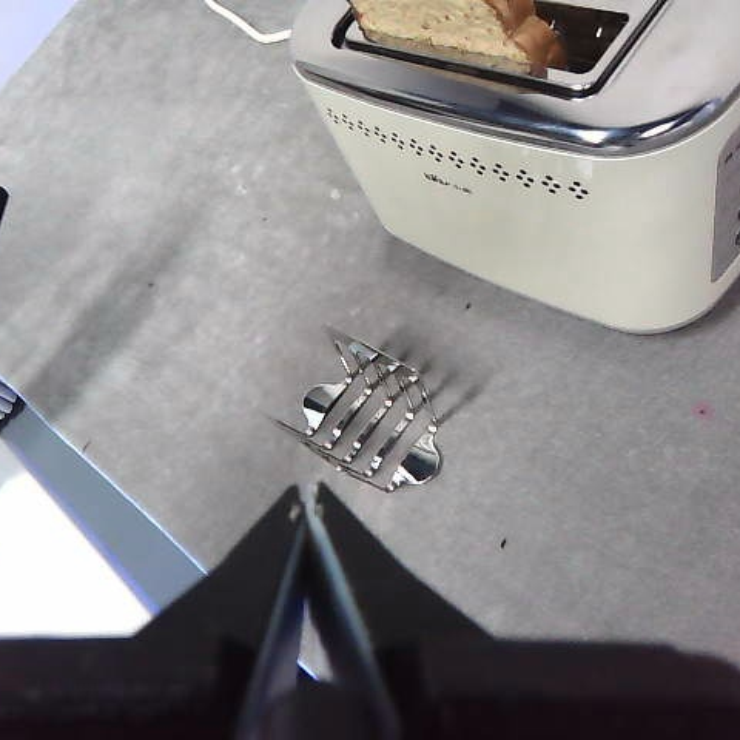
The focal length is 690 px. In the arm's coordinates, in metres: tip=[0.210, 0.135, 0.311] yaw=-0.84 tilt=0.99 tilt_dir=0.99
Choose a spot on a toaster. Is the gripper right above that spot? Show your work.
Toaster: pixel (609, 185)
Spot straight below the gripper: (518, 720)
Error right in the image ≈ 0.087 m
Error up in the image ≈ 0.190 m
Image right, in the arm's axes = (cos(yaw), sin(yaw)) = (cos(-0.84), sin(-0.84)) = (0.667, -0.745)
Image up, in the arm's axes = (-sin(yaw), cos(yaw)) = (0.745, 0.667)
Move = error right × image right + error up × image up = 0.087 × (0.667, -0.745) + 0.190 × (0.745, 0.667) = (0.200, 0.062) m
New position = tip + move = (0.210, 0.135) + (0.200, 0.062) = (0.410, 0.197) m
Distance to move = √(0.200² + 0.062²) = 0.209 m
Lined up (within 0.02 m)? 0.209 ≥ 0.02, so no
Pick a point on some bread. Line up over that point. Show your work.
Bread: pixel (503, 34)
Spot straight below the gripper: (518, 720)
Error right in the image ≈ 0.057 m (measured parallel to the ground, though from here the point appears left of the landing spot)
Error up in the image ≈ 0.250 m
Image right, in the arm's axes = (cos(yaw), sin(yaw)) = (cos(-0.84), sin(-0.84)) = (0.667, -0.745)
Image up, in the arm's axes = (-sin(yaw), cos(yaw)) = (0.745, 0.667)
Move = error right × image right + error up × image up = 0.057 × (0.667, -0.745) + 0.250 × (0.745, 0.667) = (0.224, 0.124) m
New position = tip + move = (0.210, 0.135) + (0.224, 0.124) = (0.434, 0.259) m
Distance to move = √(0.224² + 0.124²) = 0.256 m
Lined up already (within 0.02 m)? 0.256 ≥ 0.02, so no
